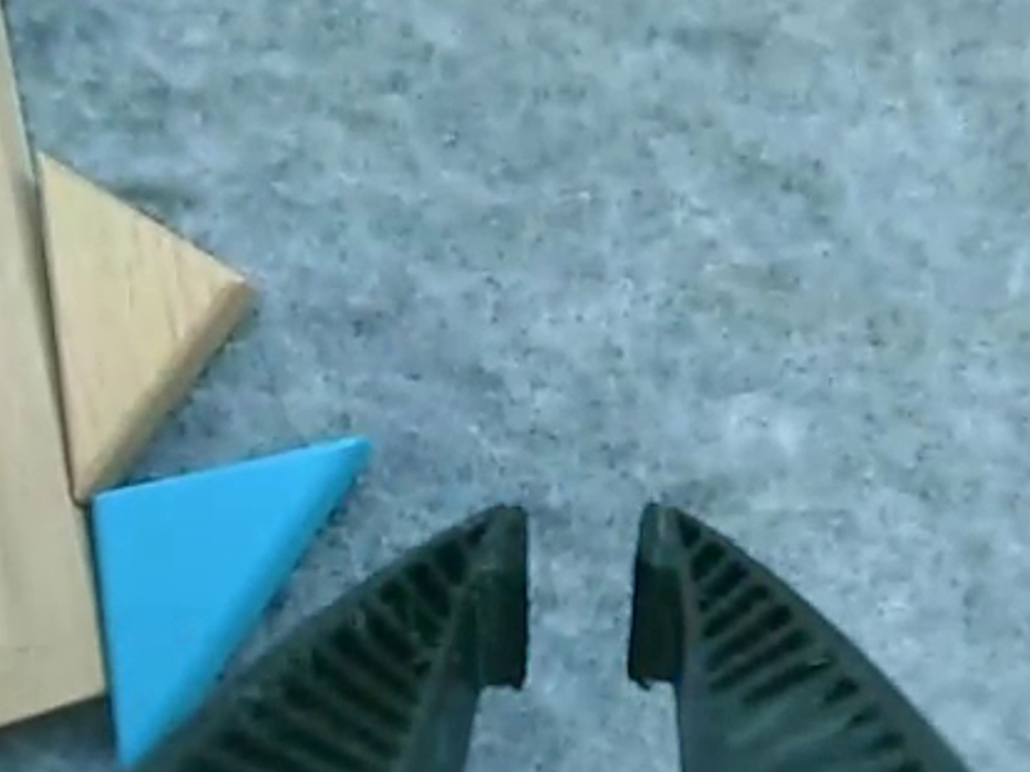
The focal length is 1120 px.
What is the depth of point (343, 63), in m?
0.162
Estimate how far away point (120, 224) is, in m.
0.146
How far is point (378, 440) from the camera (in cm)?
14.8
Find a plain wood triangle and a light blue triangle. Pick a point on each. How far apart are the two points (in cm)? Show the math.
Plain wood triangle: pixel (127, 316), depth: about 14.3 cm
Light blue triangle: pixel (202, 564), depth: about 13.5 cm
Difference across the image: about 3.2 cm
Depth difference = 14.3 - 13.5 = 0.8 cm
Total distance = sqrt(difference across the image^2 + depth difference^2) = sqrt(3.2^2 + 0.8^2) = 3.3 cm
